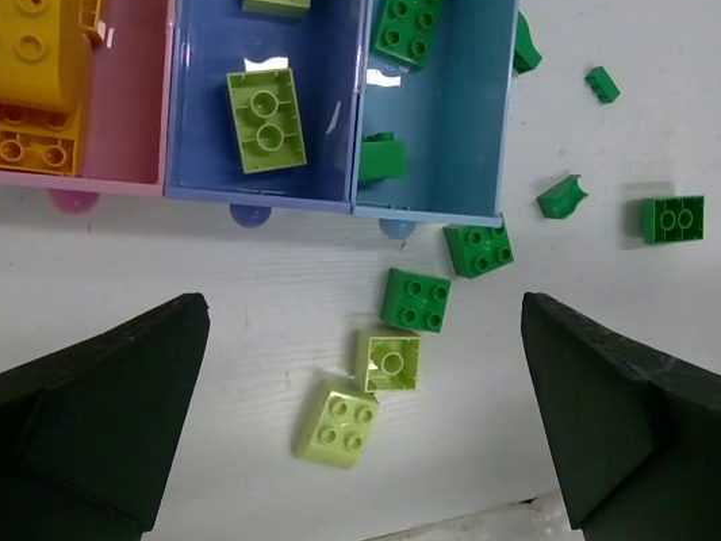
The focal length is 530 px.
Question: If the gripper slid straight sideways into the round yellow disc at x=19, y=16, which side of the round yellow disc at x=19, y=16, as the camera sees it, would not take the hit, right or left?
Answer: left

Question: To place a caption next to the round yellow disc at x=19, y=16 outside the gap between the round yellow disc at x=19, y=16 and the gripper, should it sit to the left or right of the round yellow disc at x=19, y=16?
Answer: left

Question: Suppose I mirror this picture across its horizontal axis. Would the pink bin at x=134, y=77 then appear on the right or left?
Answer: left

